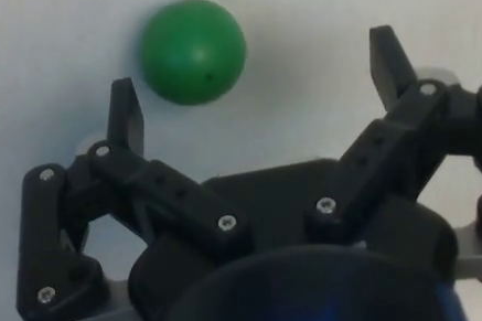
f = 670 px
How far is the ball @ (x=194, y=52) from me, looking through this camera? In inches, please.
around 10.1 inches
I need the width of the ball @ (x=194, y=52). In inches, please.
around 1.7 inches
